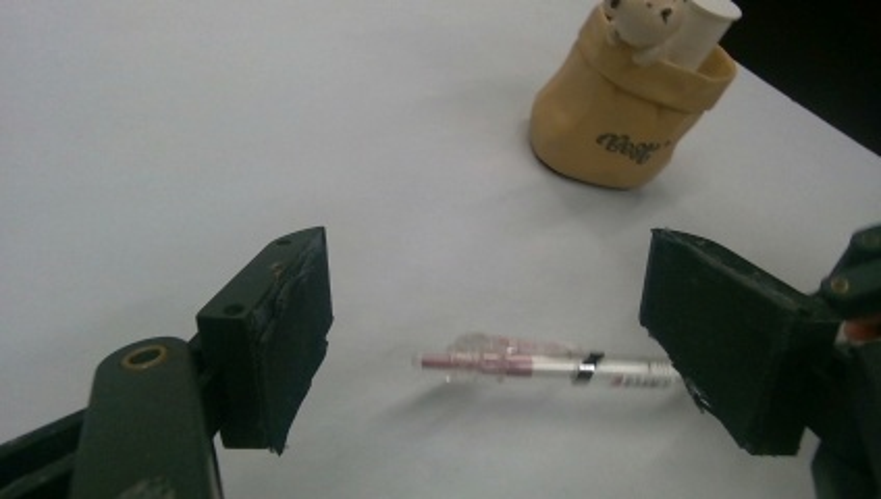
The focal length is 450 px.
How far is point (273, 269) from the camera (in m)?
0.078
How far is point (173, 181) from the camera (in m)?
0.186
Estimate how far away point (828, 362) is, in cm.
6.7
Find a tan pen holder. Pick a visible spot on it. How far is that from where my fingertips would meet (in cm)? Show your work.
Where the fingertips would meet: pixel (480, 257), depth ≈ 11.2 cm
Tan pen holder: pixel (616, 109), depth ≈ 22.3 cm
Ahead = object depth - fingertip depth = 22.3 - 11.2 = 11.1 cm
Right of the fingertips ≈ 7.7 cm
Down from the fingertips ≈ -7.2 cm
Total distance = sqrt(ahead^2 + right^2 + down^2) = sqrt(11.1^2 + 7.7^2 + (-7.2)^2) = 15.3 cm
